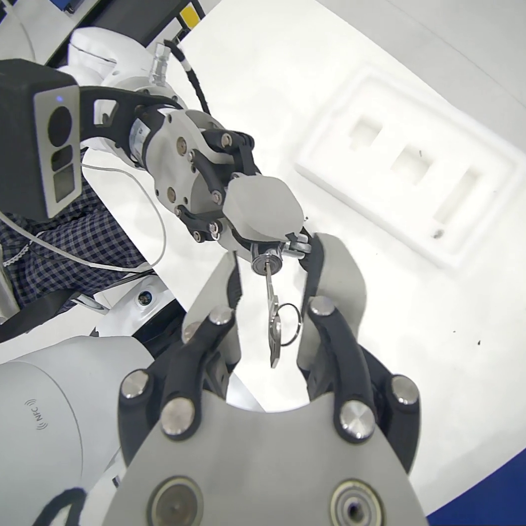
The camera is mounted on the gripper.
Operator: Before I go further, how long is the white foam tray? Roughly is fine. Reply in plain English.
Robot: Around 323 mm long.
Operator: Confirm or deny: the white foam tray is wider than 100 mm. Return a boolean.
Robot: True
